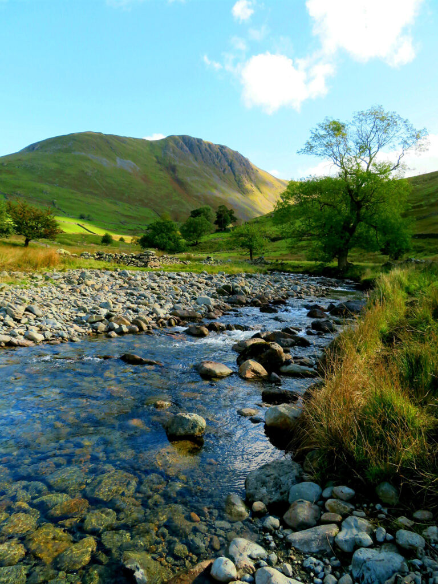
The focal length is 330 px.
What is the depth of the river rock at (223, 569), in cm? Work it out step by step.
Endpoints: (210, 571), (236, 571)
Real span ≈ 23.4 cm
Apparent span = 236 − 210 = 26 px
Distance from the camera = focal length × real span ÷ apparent span = 330 × 23.4 ÷ 26 = 297.0 cm
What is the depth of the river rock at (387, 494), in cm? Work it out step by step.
Endpoints: (387, 482), (387, 505)
Real span ≈ 24.4 cm
Apparent span = 505 − 482 = 23 px
Distance from the camera = focal length × real span ÷ apparent span = 330 × 24.4 ÷ 23 = 350.1 cm
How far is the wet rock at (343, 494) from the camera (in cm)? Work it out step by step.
Endpoints: (332, 489), (354, 496)
Real span ≈ 26.2 cm
Apparent span = √((354 − 332)² + (496 − 489)²) = 23 px
Distance from the camera = focal length × real span ÷ apparent span = 330 × 26.2 ÷ 23 = 375.9 cm
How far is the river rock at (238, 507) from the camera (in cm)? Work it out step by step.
Endpoints: (236, 494), (236, 521)
Real span ≈ 30.7 cm
Apparent span = 521 − 494 = 27 px
Distance from the camera = focal length × real span ÷ apparent span = 330 × 30.7 ÷ 27 = 375.2 cm
